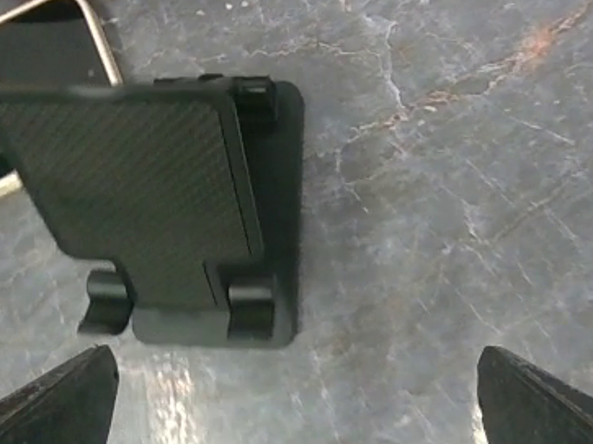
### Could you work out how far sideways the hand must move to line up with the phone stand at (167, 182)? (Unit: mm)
left 36 millimeters

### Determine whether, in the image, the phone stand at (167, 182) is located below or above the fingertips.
above

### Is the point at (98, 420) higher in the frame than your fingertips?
no

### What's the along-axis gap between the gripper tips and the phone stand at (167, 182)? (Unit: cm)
5.5 centimeters

